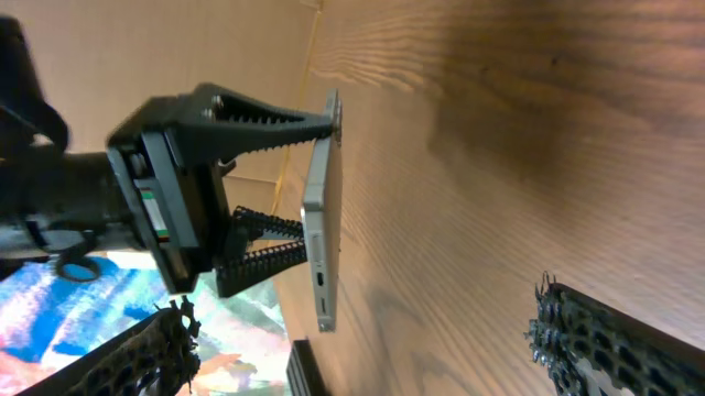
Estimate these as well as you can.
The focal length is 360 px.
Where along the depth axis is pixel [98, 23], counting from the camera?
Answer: 61.0 cm
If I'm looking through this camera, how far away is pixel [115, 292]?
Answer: 79.7 cm
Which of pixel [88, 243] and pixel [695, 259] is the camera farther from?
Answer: pixel [88, 243]
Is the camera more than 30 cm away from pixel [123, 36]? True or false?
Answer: true
